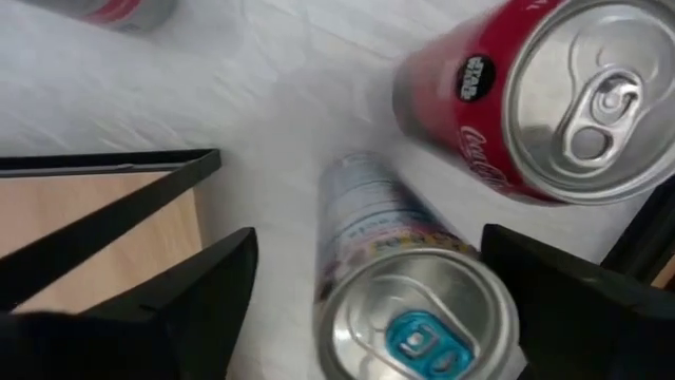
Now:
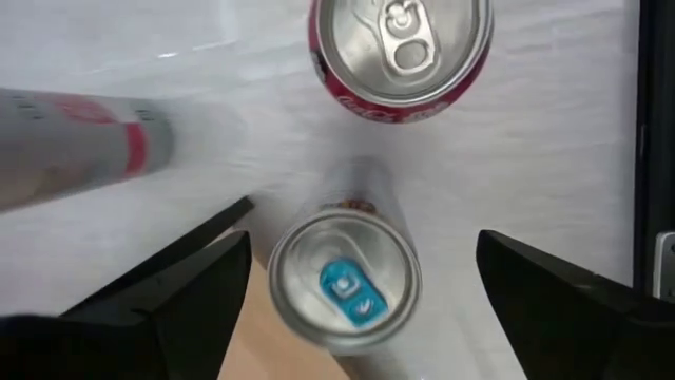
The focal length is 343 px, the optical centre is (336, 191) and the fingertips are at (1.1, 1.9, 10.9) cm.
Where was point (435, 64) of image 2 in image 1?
[598, 169]
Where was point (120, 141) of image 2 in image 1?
out of view
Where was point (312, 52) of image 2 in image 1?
[477, 57]
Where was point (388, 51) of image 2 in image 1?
[573, 125]
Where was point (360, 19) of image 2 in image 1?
[570, 65]
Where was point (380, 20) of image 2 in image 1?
[591, 84]
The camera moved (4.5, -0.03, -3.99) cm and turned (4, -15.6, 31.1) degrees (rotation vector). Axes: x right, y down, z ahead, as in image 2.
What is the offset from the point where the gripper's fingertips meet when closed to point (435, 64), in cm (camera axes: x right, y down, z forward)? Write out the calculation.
Same point in image 1: (598, 169)
Lens distortion: small
With the camera's turn undone = (598, 169) rotated by (-4, 15.6, -31.1) degrees = (714, -8)
Disparity in x = 714 − 435 = 279 px
Pixels from centre = 714 − 336 = 378 px
Depth = (focal length × move right − pixels from centre × move ahead) ÷ disparity = (343 × 4.5 − 378 × (-3.99)) ÷ 279 = (1543.5 − (-1508.22)) ÷ 279 = 3051.72 ÷ 279 = 10.9 cm
Right of the camera = (x − centre x) × depth ÷ focal length = (435 − 336) × 10.9 ÷ 343 = 3.1 cm
Down from the camera = (y − centre y) × depth ÷ focal length = (64 − 191) × 10.9 ÷ 343 = -4.0 cm
Offset = (right, down, depth) − fingertips = (3.1, -4.0, 10.9) − (1.1, 1.9, 10.9) = (2.0, -5.9, 0.0) cm
Is that point where the fingertips would close? no
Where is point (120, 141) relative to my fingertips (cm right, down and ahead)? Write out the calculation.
Same point in image 1: out of view, so can't triangulate
Depth ≈ 19.8 cm
Right of the camera = (x − centre x) × depth ÷ focal length = (120 − 336) × 19.8 ÷ 343 = -12.5 cm
Down from the camera = (y − centre y) × depth ÷ focal length = (141 − 191) × 19.8 ÷ 343 = -2.9 cm
Offset = (right, down, depth) − fingertips = (-12.5, -2.9, 19.8) − (1.1, 1.9, 10.9) = (-13.6, -4.8, 8.9) cm
Is that point where the fingertips would close? no
